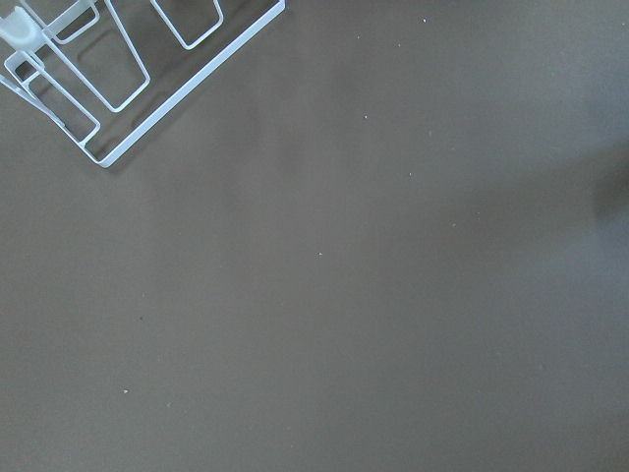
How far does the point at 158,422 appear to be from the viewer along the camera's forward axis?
1.262ft

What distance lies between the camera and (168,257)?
0.401 metres

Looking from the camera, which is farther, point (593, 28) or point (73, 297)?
point (593, 28)

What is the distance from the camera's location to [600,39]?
0.430 meters

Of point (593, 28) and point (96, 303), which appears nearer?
point (96, 303)

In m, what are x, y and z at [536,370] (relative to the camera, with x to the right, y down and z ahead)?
(0.191, 0.114, 0.394)

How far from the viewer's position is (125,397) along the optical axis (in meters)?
0.387

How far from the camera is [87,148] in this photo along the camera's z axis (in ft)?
1.344

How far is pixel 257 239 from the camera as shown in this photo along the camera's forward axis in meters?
0.404

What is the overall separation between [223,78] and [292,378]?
276 millimetres

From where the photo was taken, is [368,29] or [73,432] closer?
[73,432]

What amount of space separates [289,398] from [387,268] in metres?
0.140

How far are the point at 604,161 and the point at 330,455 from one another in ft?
1.174

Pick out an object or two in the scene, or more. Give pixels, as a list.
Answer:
- wire rack (109,79)

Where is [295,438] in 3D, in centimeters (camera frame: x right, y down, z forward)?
(-1.7, 16.8, 38.5)

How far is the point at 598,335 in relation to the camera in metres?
0.398

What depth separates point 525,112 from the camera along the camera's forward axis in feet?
1.379

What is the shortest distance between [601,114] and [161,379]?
0.461 metres
